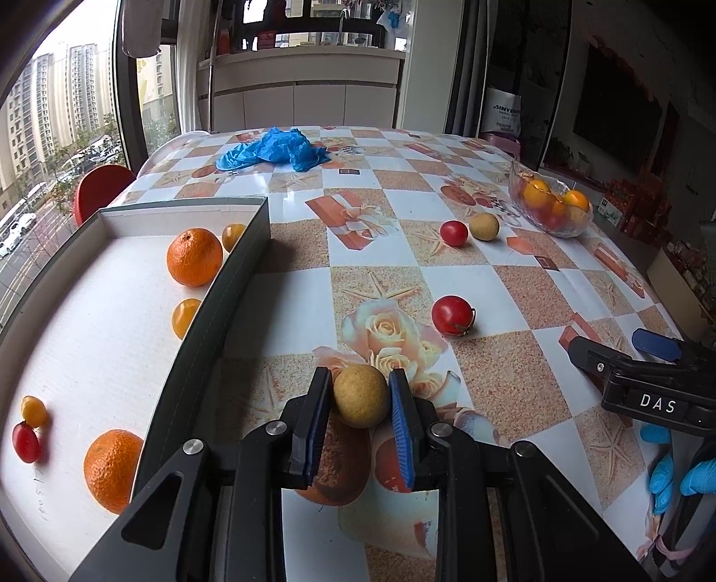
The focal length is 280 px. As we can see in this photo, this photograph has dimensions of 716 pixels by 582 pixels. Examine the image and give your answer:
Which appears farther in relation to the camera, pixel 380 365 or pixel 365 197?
pixel 365 197

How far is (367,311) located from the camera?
0.531 feet

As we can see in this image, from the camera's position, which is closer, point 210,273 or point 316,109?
point 210,273

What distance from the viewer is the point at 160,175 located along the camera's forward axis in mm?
310

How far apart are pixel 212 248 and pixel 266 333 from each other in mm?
66

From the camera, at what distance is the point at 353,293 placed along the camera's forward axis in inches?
6.70

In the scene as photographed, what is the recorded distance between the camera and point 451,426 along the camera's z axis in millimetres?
79

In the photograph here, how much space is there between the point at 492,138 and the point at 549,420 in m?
1.77

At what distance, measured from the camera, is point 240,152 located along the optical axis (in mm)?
331

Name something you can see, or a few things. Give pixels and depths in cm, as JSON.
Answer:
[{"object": "red tomato", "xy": [452, 315], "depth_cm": 14.2}, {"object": "shallow box", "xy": [241, 268], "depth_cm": 15.3}, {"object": "patterned tablecloth", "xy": [528, 286], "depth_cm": 19.2}]

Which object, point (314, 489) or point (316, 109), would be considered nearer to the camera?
point (314, 489)

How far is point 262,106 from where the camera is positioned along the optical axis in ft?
3.83

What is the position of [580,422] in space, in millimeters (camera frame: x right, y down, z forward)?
(130, 69, 114)

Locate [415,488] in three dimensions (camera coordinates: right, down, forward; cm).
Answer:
(1.6, 5.2, 6.5)

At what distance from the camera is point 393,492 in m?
0.10

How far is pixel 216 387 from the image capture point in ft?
0.40

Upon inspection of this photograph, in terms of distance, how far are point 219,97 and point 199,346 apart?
5.442 feet

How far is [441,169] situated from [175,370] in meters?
0.40
